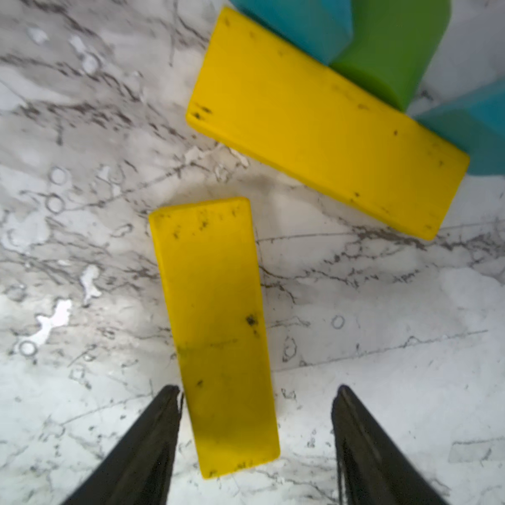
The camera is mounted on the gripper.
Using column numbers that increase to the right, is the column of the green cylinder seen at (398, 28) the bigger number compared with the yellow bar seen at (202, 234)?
yes
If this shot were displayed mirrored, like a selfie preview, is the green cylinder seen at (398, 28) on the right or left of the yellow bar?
left
